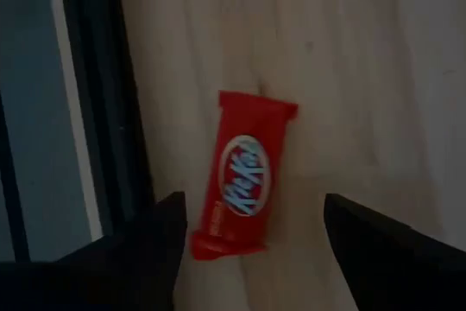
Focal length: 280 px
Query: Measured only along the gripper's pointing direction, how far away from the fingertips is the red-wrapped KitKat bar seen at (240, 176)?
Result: About 1.4 centimetres.
